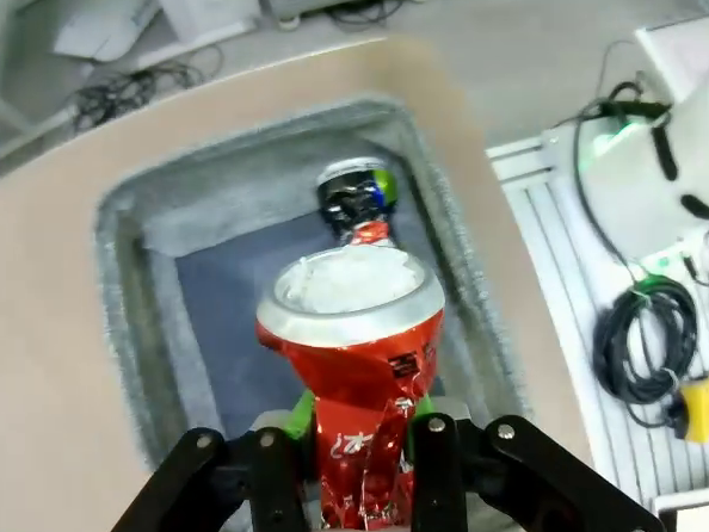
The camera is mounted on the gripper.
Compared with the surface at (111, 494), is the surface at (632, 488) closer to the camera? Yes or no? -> no
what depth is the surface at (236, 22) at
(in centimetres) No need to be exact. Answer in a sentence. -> The surface at (236, 22) has a depth from the camera of 131 cm.
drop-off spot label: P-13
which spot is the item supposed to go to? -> it should go to P-13.
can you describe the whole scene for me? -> a gripper with black arms and green fingertips is holding a crumpled red can above a grey fabric bin, with another crushed dark can lying in the bin. the bin sits on a beige surface. around it there are loose cables, white equipment and a coiled black cable.
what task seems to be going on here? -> picking up or dropping off crushed cans
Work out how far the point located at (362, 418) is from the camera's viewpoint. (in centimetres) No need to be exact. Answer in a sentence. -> The scene depth at the point located at (362, 418) is 11 cm.
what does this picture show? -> a gripper holding a crushed red can over a grey bin that has another crushed can in it.
